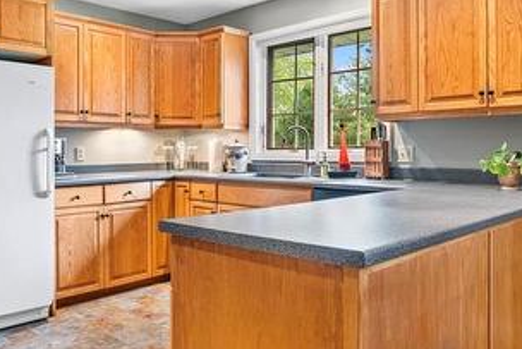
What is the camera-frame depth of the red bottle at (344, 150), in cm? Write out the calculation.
Edges: (344, 123), (344, 171)
Actual size across the line of sight: about 34.7 cm
Size in pixels = 171 - 123 = 48 px
Focal length: about 500 px
Depth = focal length * actual size / size in pixels = 500 * 34.7 / 48 = 361.5 cm
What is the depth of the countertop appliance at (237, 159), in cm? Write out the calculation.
Edges: (237, 143), (237, 173)
Actual size across the line of sight: about 27.0 cm
Size in pixels = 173 - 143 = 30 px
Depth = focal length * actual size / size in pixels = 500 * 27.0 / 30 = 450.0 cm
